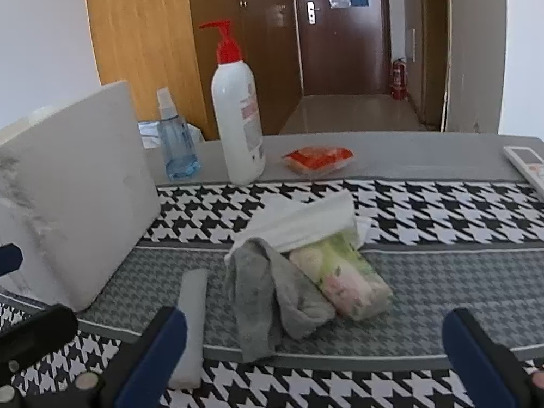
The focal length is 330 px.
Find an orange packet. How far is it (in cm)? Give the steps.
Position in the image: (319, 160)
Edge pixels: (283, 162), (349, 162)
Apparent span = 349 - 283 = 66 px
Actual span ~ 8.6 cm
Distance from the camera = focal length * actual span / apparent span = 330 * 8.6 / 66 = 43.0 cm
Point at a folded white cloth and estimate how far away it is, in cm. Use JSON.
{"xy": [308, 217], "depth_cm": 25.4}
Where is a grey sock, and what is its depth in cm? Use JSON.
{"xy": [278, 293], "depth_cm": 19.7}
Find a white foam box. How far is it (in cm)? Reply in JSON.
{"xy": [57, 190], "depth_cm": 20.6}
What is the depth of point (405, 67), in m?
3.266
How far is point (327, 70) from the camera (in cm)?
355.1
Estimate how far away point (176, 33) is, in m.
1.209
